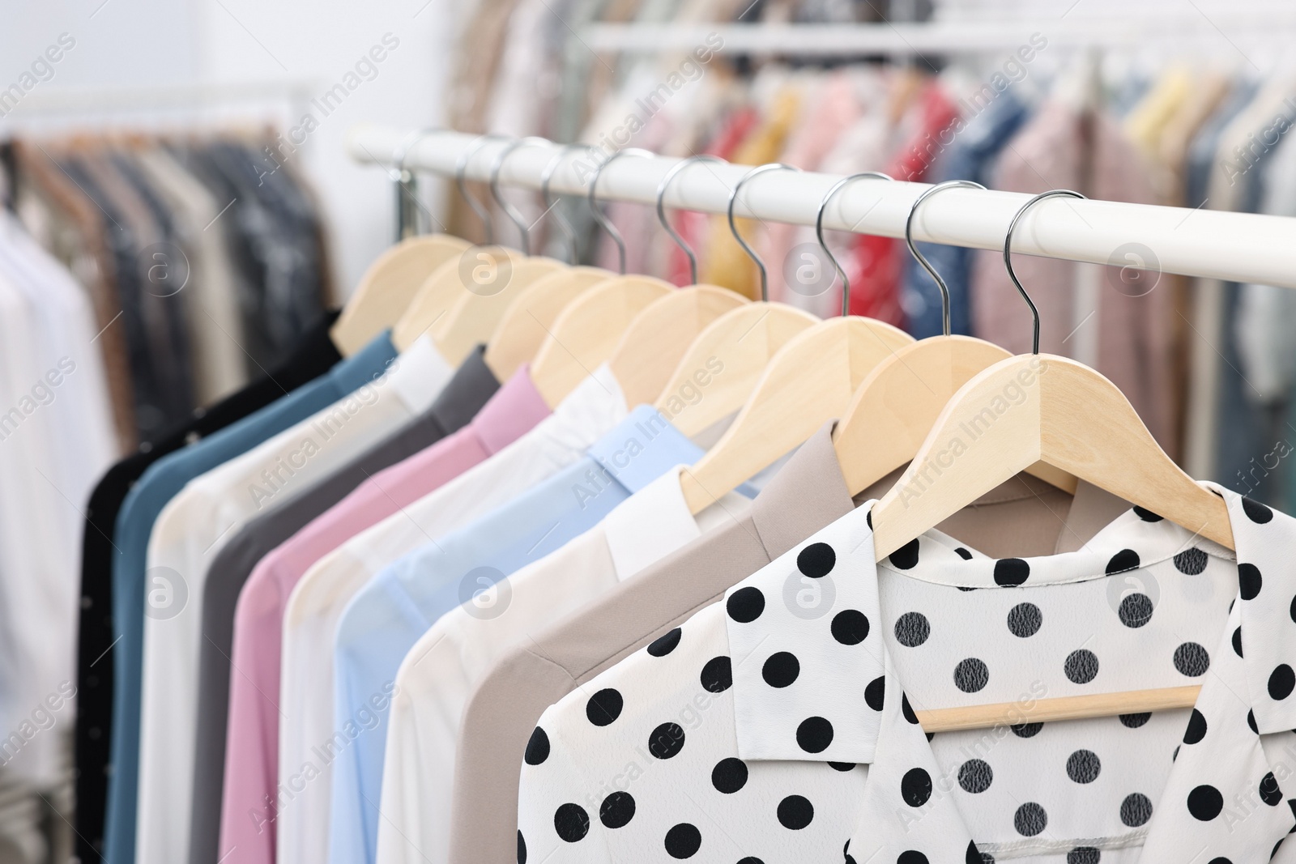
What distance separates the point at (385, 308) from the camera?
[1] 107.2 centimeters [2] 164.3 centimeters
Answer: 1
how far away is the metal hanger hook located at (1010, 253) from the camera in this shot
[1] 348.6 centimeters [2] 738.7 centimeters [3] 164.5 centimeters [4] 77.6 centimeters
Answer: 4
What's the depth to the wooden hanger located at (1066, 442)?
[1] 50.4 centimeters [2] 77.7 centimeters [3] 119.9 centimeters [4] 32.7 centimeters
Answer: 2
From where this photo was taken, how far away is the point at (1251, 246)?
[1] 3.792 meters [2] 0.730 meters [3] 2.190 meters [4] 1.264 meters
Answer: 2
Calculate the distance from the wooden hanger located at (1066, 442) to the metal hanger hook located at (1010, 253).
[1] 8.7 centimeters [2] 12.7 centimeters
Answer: 1
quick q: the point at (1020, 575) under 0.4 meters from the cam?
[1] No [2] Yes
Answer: 1
